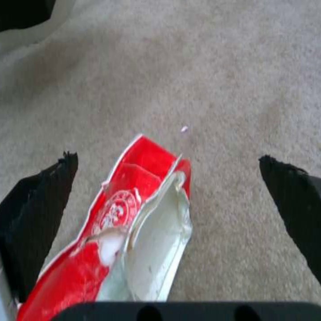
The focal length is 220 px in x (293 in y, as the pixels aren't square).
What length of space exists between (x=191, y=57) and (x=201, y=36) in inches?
2.71

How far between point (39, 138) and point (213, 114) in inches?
9.00

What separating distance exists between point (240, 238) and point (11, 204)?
0.184 metres

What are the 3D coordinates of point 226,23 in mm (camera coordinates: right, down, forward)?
(138, -215, 457)

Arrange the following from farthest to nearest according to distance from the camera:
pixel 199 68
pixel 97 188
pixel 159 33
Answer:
pixel 159 33
pixel 199 68
pixel 97 188

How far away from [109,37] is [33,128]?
219 mm

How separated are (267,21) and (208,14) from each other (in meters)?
0.122

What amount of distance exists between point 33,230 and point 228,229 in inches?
6.76

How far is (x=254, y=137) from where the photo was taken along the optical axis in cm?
27.4

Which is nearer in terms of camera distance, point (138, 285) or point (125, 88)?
point (138, 285)

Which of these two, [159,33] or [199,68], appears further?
[159,33]

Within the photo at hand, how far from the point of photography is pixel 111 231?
15.9cm

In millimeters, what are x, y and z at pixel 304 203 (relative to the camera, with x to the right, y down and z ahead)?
(59, 13, 91)

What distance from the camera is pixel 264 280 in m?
0.182

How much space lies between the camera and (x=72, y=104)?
1.006ft

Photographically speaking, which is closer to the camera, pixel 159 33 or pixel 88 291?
pixel 88 291

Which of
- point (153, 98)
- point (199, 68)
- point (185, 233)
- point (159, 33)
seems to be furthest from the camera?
point (159, 33)

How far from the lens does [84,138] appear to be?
26.9 centimetres

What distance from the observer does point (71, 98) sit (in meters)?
0.314

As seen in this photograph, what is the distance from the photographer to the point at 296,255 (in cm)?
19.3

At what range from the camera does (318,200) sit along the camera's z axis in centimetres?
8.4

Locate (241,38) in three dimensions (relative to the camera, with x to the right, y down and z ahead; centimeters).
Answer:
(15.5, -17.4, 42.0)

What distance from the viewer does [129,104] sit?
30.8cm
